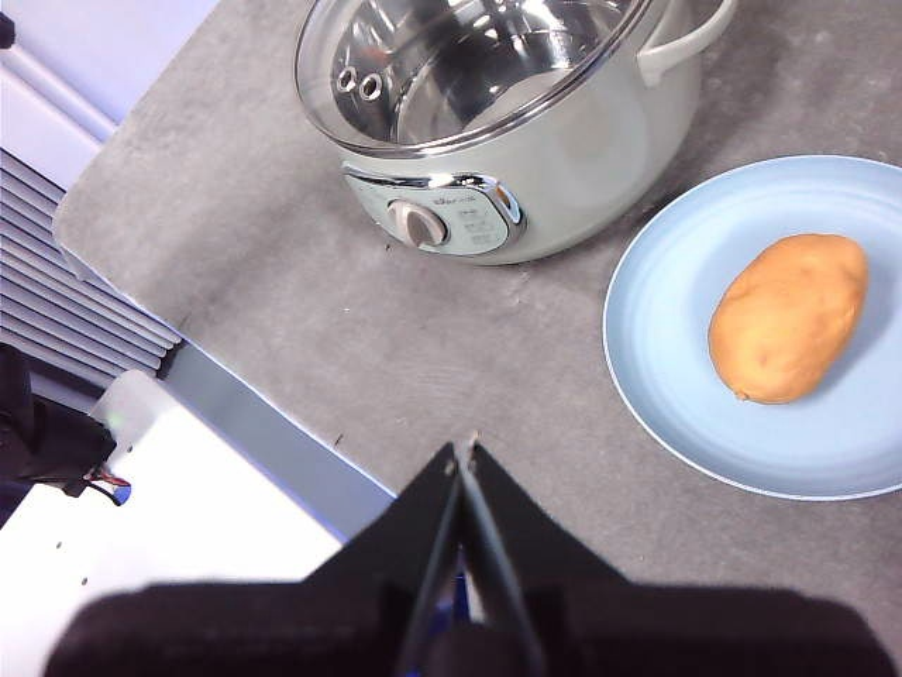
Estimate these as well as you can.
How long is the potato, measured along its longest visible side? Tell me briefly.
Maybe 9.4 centimeters.
Which is the closer of the two, the potato or the plate? Tell me briefly.
The potato, it seems.
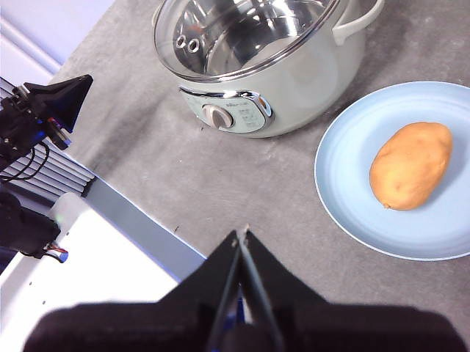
Which is the closer of the two, the plate or the potato? Tell me briefly.
The potato, it seems.
